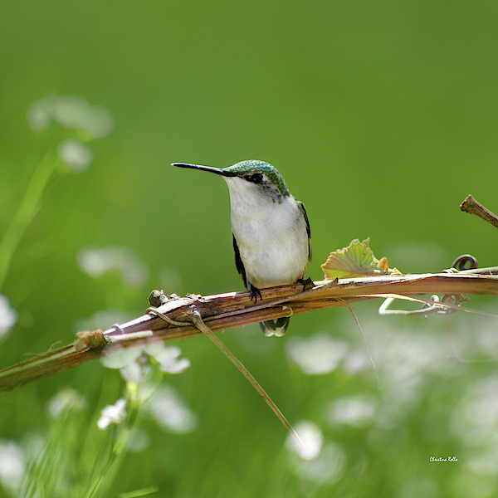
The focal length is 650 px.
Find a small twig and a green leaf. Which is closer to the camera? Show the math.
Small twig: pixel (244, 373), depth ≈ 18.5 cm
Green leaf: pixel (354, 262), depth ≈ 20.7 cm
Depths: 18.5 < 20.7
Answer: small twig
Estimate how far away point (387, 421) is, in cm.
27.7
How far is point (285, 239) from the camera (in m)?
0.265
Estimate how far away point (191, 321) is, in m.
0.187
